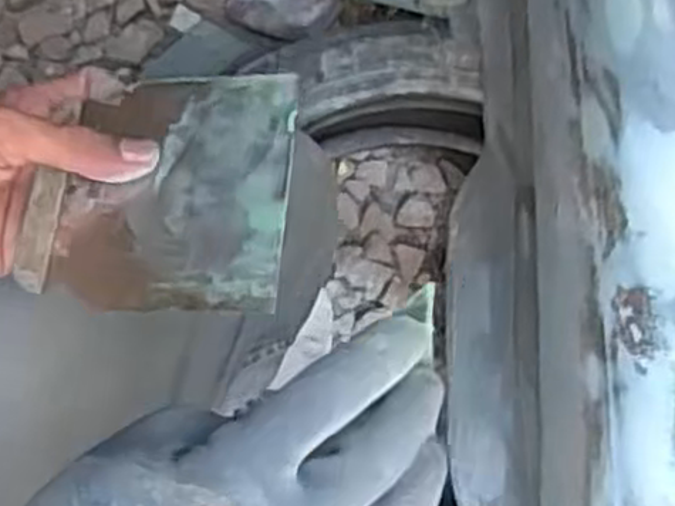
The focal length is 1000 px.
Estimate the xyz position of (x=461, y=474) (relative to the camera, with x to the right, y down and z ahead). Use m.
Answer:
(0.073, 0.131, 0.593)

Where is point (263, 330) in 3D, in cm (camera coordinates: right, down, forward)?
(-3.8, 4.0, 51.8)

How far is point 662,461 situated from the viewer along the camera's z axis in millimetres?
342

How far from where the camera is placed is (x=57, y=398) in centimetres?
47.6

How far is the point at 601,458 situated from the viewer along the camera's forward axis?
0.366 meters

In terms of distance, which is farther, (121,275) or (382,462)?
(121,275)

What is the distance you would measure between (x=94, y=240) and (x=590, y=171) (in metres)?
0.214

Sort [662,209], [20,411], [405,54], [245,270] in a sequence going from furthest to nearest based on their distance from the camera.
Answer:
[405,54] → [20,411] → [245,270] → [662,209]

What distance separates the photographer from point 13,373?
474 millimetres

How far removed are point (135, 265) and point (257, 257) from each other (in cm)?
5.3

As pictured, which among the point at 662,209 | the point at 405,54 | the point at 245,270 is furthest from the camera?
the point at 405,54

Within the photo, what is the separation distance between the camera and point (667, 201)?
0.326 m

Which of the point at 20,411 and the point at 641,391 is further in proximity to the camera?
the point at 20,411

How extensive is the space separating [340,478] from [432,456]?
6.0 cm

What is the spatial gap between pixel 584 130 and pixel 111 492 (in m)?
0.207

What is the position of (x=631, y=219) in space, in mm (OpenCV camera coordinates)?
(97, -11, 336)

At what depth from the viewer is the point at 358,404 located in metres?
0.353

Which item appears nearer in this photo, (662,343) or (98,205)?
(662,343)

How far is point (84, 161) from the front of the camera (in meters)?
0.437

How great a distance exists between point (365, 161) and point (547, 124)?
0.467 metres

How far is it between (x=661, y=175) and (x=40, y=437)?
307mm

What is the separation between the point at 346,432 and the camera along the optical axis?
1.175ft

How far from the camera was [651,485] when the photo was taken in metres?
0.348
